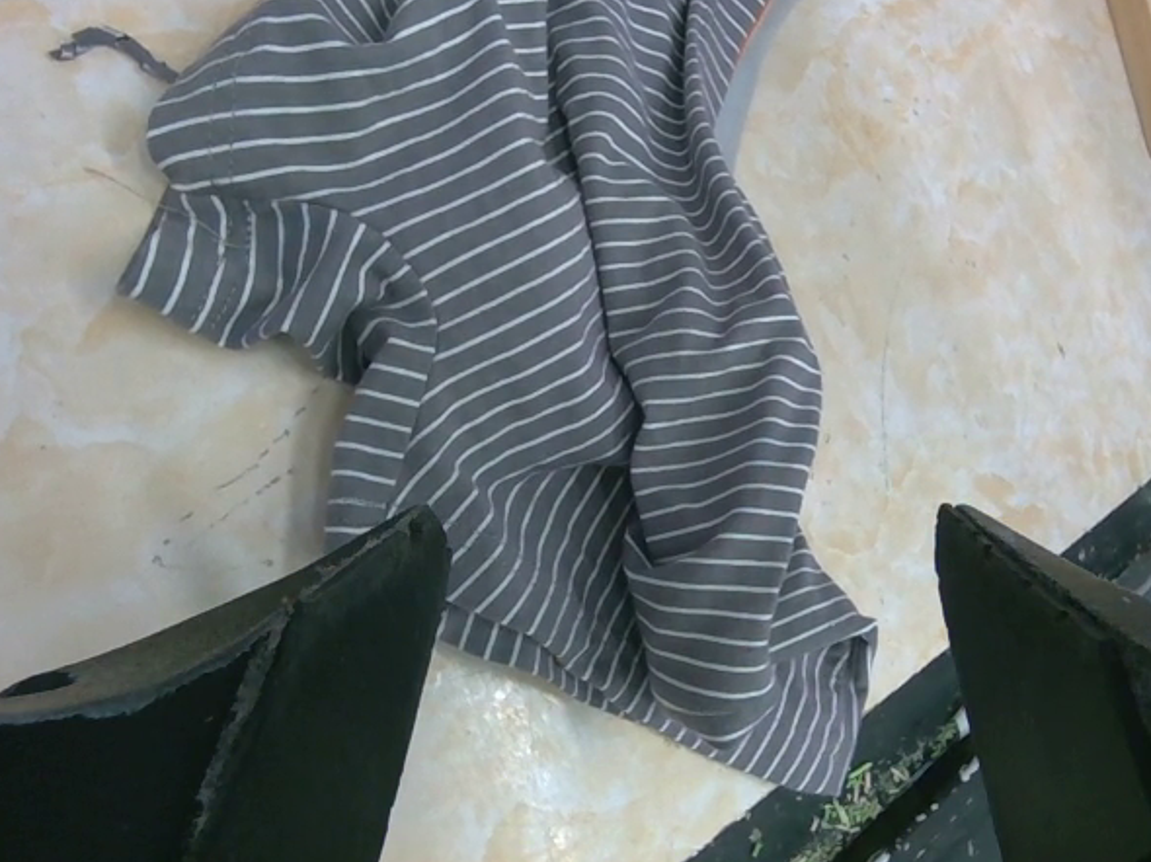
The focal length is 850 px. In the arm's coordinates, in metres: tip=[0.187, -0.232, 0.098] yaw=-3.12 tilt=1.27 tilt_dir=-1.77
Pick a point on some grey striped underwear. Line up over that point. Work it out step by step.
Grey striped underwear: at (453, 209)
Where the gripper would land: (514, 577)
Error right in the picture ≈ -0.030 m
Error up in the picture ≈ 0.083 m
Picture right, in the arm's axes = (cos(yaw), sin(yaw)) = (cos(-3.12), sin(-3.12)) = (-1.000, -0.022)
Picture up, in the arm's axes = (-sin(yaw), cos(yaw)) = (0.022, -1.000)
Move = error right × picture right + error up × picture up = -0.030 × (-1.000, -0.022) + 0.083 × (0.022, -1.000) = (0.032, -0.082) m
Goal = tip + move = (0.187, -0.232) + (0.032, -0.082) = (0.219, -0.314) m
Distance to move = √(0.032² + (-0.082)²) = 0.088 m
Lined up to begin with (within 0.02 m)? 0.088 ≥ 0.02, so no
